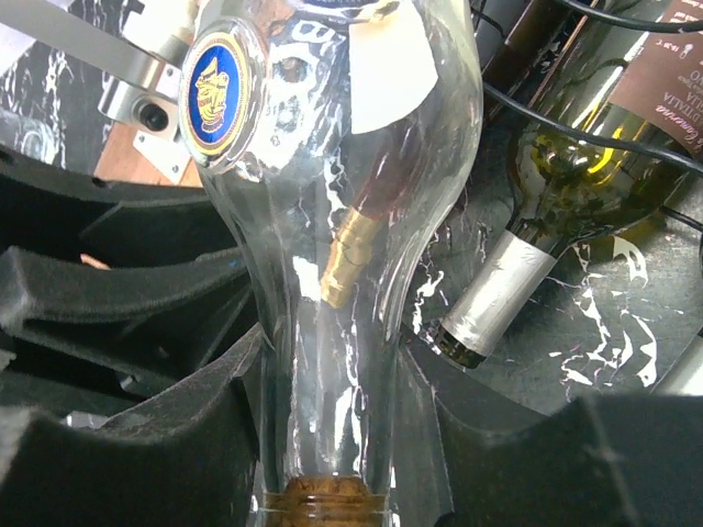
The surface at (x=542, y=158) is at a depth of 21.6 centimeters.
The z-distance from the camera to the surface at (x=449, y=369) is 10.0 centimeters.
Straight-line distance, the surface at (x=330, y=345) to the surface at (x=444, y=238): 22.6 centimeters.
